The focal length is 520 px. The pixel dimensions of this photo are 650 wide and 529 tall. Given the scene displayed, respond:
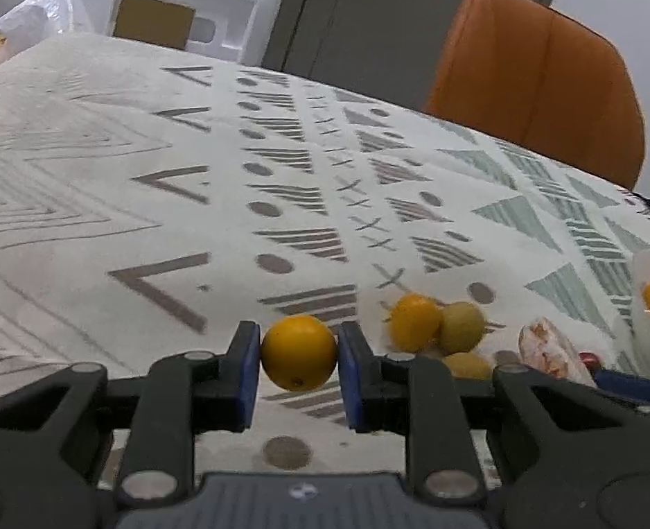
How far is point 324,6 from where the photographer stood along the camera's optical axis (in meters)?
1.497

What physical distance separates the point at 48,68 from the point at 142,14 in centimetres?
127.8

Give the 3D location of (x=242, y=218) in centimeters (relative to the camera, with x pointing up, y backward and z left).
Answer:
(2.4, -26.9, 4.4)

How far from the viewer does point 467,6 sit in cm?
65.5

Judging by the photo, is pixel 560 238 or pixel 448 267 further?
pixel 560 238

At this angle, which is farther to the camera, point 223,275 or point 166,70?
point 166,70

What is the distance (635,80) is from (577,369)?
1323mm

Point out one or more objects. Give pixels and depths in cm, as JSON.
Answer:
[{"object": "patterned counter", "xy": [30, 193], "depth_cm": 22.7}]

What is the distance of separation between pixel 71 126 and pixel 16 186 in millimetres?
77

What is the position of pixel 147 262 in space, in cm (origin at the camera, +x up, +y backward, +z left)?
(0.0, -22.0, 7.8)

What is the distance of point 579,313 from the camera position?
12.29 inches

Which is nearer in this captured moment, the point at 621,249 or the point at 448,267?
the point at 448,267

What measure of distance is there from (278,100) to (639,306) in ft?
1.034

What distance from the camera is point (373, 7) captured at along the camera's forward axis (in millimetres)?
1513

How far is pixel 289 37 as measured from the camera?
1.550 metres

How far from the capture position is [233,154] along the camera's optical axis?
0.321m

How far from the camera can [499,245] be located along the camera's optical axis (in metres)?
0.342

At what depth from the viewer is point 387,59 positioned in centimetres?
163.2
